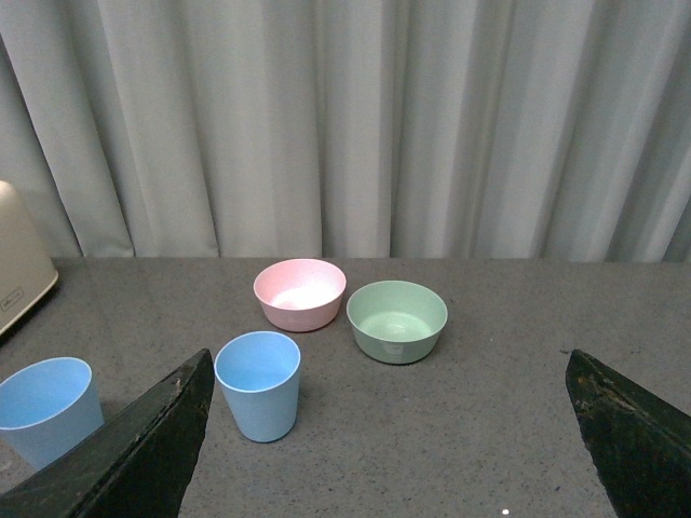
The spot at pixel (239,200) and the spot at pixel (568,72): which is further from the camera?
the spot at pixel (239,200)

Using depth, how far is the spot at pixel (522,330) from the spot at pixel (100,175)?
approximately 639 millimetres

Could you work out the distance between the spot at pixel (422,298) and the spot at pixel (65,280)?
approximately 541 millimetres

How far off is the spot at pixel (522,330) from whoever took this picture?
approximately 551 millimetres

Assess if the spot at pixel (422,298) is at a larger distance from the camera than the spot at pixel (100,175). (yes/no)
no

